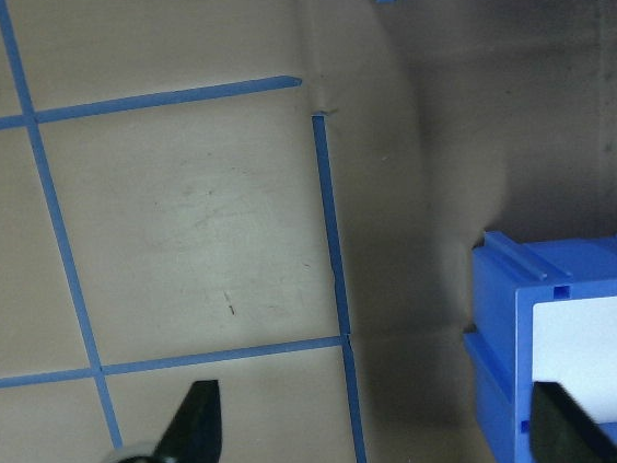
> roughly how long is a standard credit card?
about 8.5 cm
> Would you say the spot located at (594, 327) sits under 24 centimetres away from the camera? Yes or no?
no
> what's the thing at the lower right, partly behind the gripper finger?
it's a blue plastic box-like object with a white panel on its front.
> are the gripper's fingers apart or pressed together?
apart
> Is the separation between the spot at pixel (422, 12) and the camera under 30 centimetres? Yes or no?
no
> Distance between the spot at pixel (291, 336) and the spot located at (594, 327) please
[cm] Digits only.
26.9
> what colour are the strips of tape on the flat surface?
blue
